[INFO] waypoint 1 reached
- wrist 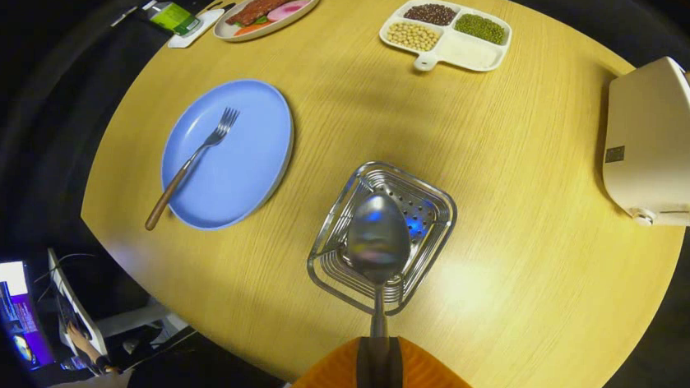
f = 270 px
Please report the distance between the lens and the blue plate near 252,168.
308 millimetres
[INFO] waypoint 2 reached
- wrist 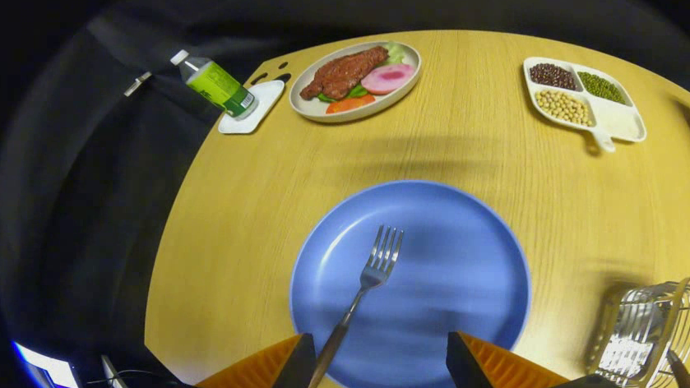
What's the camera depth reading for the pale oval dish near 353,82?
351 millimetres
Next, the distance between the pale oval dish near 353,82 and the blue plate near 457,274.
311 millimetres
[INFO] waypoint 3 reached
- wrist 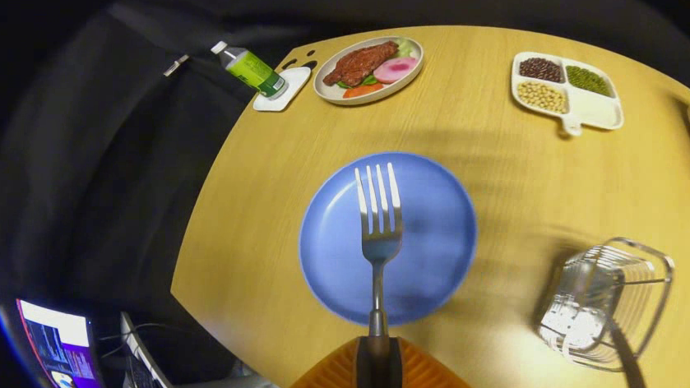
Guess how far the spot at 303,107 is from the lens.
494 millimetres
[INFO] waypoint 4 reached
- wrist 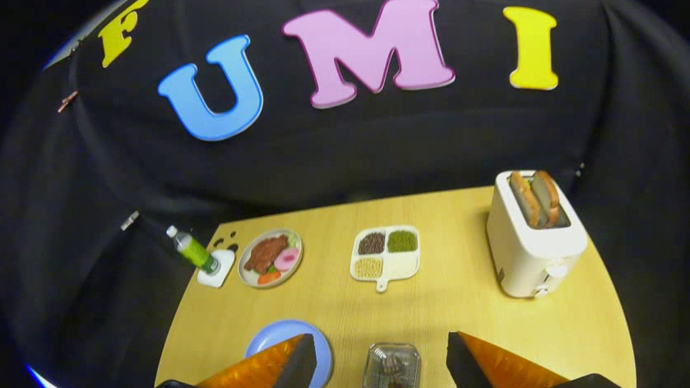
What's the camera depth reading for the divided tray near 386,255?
580 millimetres
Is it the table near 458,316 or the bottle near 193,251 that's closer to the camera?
the table
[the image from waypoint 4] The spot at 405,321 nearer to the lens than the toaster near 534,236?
no
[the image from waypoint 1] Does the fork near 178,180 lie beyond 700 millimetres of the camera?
no
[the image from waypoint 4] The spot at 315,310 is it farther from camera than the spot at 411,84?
no
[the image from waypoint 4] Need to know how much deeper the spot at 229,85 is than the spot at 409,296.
153 millimetres
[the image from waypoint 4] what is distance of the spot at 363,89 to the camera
636 millimetres
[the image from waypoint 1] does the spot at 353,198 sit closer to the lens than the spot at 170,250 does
yes
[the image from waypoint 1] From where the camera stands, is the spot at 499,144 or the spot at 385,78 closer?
the spot at 499,144
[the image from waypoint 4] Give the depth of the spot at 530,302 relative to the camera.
365 millimetres
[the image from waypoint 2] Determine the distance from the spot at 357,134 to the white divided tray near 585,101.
295 millimetres
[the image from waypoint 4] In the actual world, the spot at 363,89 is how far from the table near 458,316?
624 millimetres
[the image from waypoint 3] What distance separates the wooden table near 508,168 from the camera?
259 millimetres
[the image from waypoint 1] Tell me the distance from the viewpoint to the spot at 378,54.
306 millimetres
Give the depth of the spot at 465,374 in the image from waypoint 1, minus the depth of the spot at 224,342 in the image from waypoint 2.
-53 millimetres
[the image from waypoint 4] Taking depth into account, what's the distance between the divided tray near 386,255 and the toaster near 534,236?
333 millimetres
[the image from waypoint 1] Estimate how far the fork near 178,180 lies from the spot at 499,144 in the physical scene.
385 millimetres
